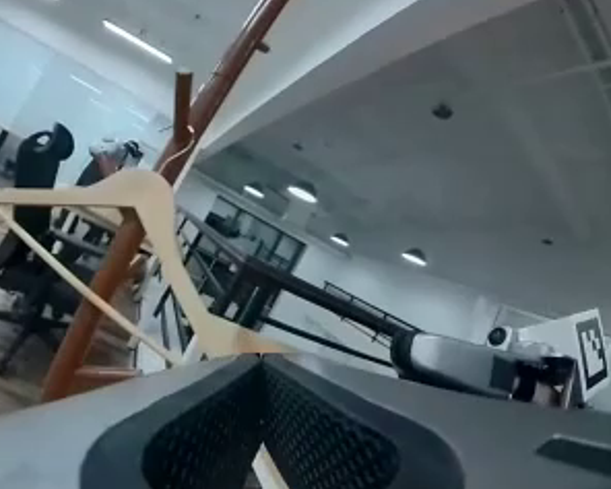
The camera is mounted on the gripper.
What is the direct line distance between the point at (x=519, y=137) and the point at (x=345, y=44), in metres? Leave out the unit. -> 2.387
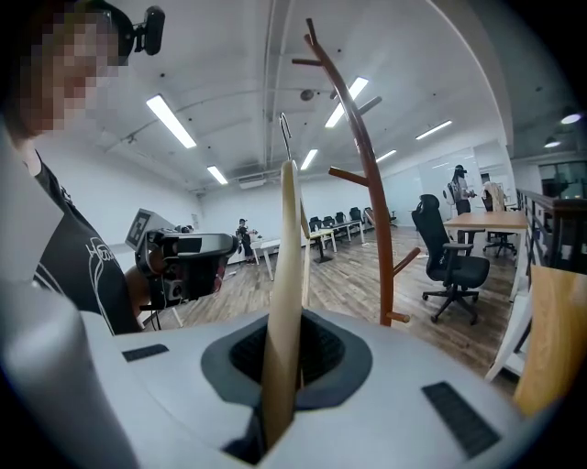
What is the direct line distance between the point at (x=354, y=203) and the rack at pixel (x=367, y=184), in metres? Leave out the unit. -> 6.053
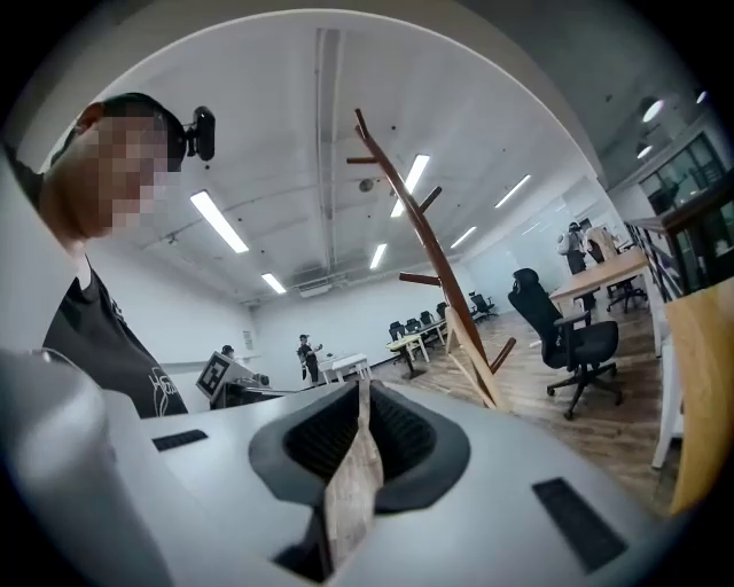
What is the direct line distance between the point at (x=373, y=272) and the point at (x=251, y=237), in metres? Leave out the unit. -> 3.683
